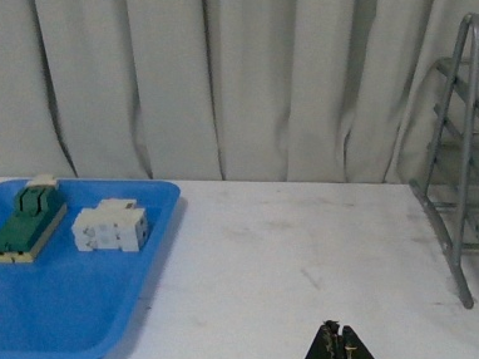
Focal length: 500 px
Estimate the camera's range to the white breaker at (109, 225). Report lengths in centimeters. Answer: 57.7 cm
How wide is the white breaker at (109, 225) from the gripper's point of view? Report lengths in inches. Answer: 3.3 in
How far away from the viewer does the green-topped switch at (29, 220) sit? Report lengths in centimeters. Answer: 59.4 cm
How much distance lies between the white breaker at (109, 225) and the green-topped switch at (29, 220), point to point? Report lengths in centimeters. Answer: 10.4 cm
